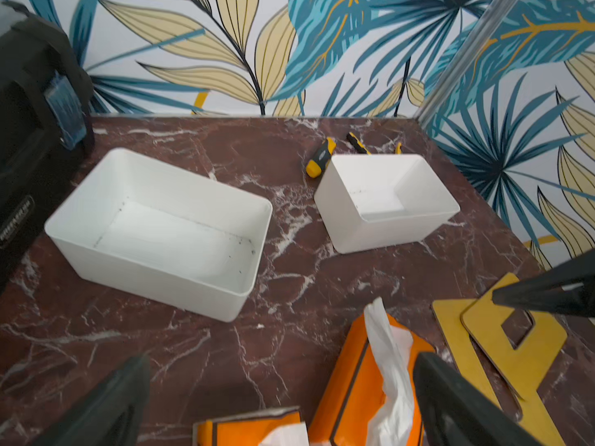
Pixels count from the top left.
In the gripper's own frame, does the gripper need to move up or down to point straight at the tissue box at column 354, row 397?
down
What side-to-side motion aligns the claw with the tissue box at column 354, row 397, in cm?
7.2 cm right
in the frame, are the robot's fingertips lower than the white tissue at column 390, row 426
no
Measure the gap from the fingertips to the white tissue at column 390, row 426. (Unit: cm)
20.4 cm
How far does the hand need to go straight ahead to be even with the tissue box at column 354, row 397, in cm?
10.2 cm
